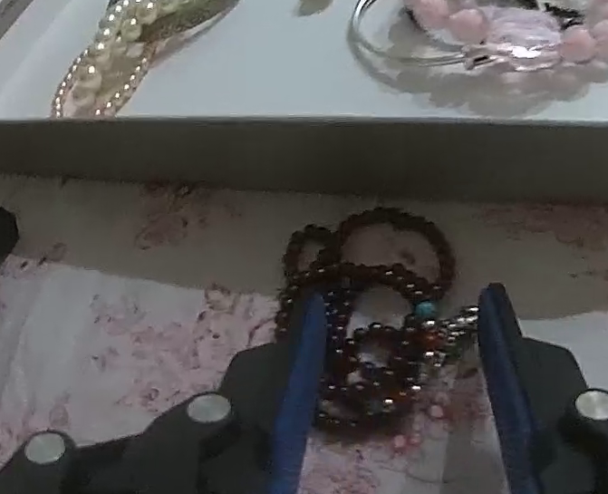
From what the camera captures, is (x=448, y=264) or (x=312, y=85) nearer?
(x=448, y=264)

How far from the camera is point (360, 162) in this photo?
5.61 inches

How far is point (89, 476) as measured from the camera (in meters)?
0.075

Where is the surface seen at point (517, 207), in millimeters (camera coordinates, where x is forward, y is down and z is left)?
(143, -10, -58)

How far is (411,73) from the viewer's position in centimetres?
17.9

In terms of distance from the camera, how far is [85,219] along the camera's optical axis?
18.7 cm

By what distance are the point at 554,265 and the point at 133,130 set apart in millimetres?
122

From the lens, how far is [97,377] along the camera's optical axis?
15.2cm

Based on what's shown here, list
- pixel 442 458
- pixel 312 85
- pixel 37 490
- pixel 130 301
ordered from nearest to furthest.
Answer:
pixel 37 490 → pixel 442 458 → pixel 130 301 → pixel 312 85

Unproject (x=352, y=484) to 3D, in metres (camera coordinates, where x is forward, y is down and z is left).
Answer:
(0.119, 0.055, -0.009)

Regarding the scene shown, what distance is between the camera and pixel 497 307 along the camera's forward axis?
0.342 ft

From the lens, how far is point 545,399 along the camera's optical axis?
0.260 ft

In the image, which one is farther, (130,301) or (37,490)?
(130,301)

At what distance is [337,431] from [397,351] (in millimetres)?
24

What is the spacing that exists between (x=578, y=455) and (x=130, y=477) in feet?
0.210

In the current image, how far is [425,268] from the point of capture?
0.467 feet

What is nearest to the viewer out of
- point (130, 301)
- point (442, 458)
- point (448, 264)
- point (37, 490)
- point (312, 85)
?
point (37, 490)

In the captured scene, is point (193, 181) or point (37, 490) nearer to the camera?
point (37, 490)

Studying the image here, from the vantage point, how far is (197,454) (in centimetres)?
7.4

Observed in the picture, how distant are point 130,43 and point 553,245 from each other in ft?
0.592

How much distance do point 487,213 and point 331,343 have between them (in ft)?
0.179

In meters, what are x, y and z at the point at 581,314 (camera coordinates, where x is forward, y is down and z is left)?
(0.123, 0.018, -0.066)

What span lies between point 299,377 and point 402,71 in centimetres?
12.4
